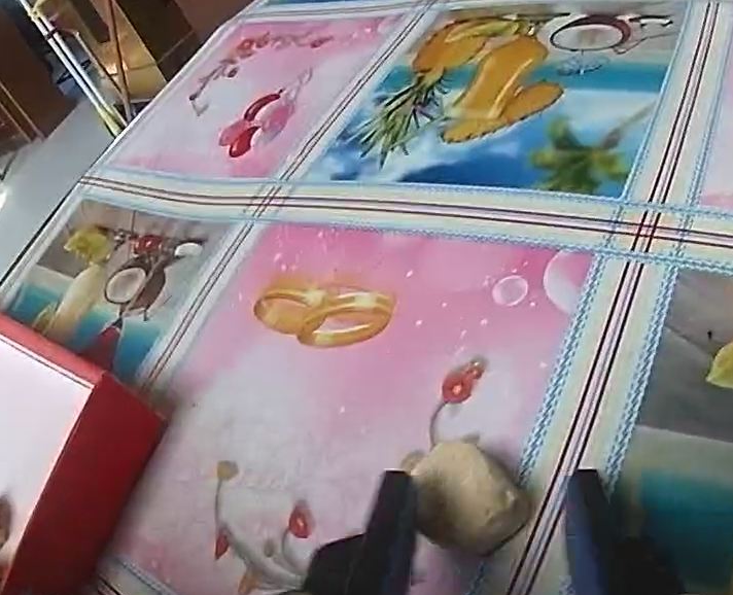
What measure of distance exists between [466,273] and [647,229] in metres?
0.051

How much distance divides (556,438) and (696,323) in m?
0.043

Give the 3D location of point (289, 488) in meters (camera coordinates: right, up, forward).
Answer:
(-0.021, -0.049, 0.159)

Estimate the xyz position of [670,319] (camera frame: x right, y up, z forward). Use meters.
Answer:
(0.072, -0.005, 0.138)

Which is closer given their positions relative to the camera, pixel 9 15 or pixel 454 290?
pixel 454 290

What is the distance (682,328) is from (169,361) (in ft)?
0.535

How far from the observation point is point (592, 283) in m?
0.155

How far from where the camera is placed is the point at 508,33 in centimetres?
25.3

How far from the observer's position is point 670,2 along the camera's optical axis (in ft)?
0.734

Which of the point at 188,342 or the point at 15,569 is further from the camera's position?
the point at 188,342

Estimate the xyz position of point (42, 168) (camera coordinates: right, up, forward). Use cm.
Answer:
(-171.4, 67.5, 296.6)

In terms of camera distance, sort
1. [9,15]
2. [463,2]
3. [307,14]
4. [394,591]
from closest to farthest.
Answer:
[394,591]
[463,2]
[307,14]
[9,15]

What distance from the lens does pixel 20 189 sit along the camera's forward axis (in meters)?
2.952

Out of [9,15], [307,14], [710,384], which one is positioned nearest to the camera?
[710,384]

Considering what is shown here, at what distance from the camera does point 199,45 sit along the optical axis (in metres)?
2.021

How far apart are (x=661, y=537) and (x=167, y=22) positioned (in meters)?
2.174

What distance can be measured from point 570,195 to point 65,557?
18.3 cm

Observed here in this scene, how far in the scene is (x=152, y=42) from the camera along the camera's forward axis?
1.893m

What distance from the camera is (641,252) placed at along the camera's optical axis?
15.3cm

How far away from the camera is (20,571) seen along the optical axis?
0.480 feet

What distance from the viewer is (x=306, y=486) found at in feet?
0.514

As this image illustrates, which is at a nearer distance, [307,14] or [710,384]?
[710,384]

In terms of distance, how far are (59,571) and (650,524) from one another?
160 millimetres
